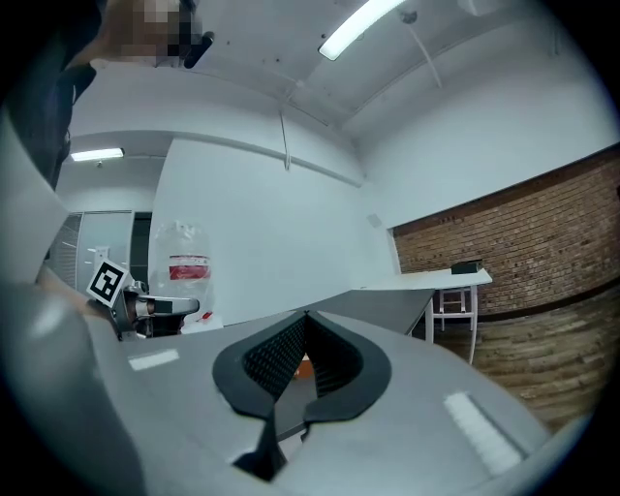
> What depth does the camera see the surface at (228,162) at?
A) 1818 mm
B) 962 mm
B) 962 mm
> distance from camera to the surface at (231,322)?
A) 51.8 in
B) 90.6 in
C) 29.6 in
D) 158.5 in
C) 29.6 in
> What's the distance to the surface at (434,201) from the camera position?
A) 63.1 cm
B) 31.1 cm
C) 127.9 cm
C) 127.9 cm
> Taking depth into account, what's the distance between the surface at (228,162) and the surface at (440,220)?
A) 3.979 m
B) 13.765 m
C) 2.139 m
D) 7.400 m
C) 2.139 m
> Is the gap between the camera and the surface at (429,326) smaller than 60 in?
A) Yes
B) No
A) Yes
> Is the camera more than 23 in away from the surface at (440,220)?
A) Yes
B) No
A) Yes
